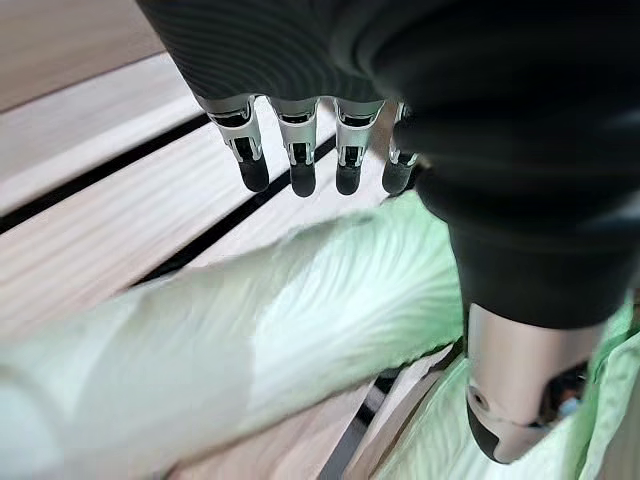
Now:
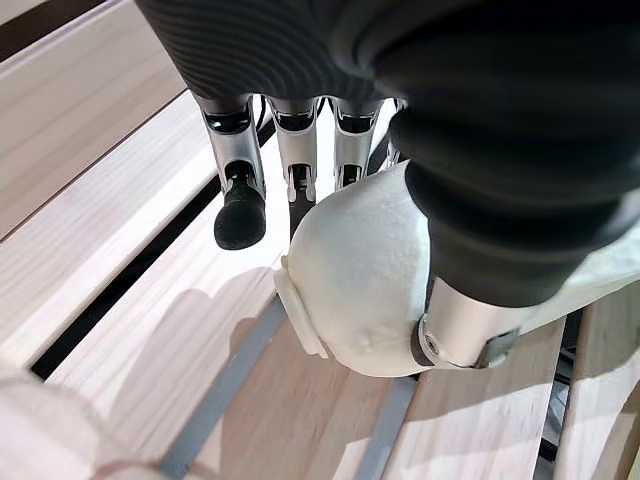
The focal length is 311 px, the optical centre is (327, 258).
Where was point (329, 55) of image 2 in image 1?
on the gripper
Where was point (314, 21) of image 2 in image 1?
on the gripper
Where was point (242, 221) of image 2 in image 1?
moved
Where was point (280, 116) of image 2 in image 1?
on the gripper
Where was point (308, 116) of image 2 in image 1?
on the gripper
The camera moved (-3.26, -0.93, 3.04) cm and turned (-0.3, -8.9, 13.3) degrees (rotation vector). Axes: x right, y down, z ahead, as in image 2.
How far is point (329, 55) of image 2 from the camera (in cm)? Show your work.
Match in image 1: it moves with the camera, so can't triangulate
Depth ≈ 6.4 cm
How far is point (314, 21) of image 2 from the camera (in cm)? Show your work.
Match in image 1: it moves with the camera, so can't triangulate
Depth ≈ 5.7 cm
